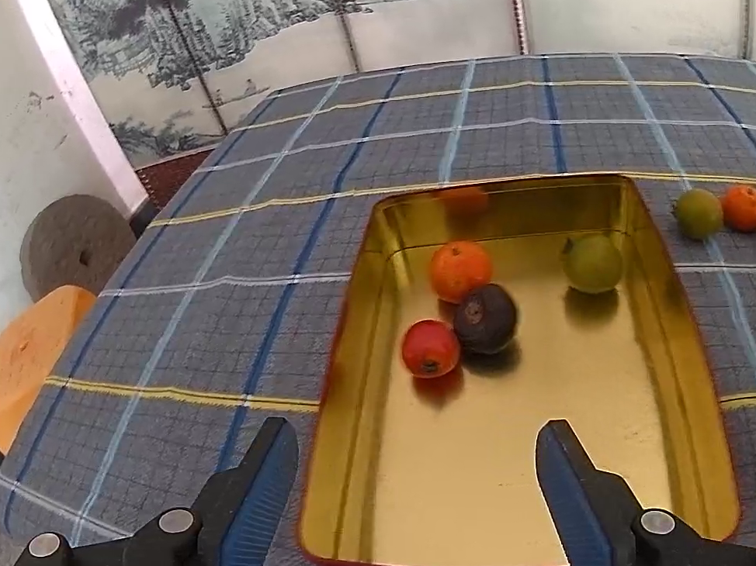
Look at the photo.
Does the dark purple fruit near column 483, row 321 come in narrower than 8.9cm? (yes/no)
yes
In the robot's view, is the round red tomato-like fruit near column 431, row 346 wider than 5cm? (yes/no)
no
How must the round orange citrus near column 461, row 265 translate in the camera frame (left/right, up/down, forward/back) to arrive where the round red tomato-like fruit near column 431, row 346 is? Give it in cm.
left by 1.9cm / down by 4.5cm / back by 3.4cm
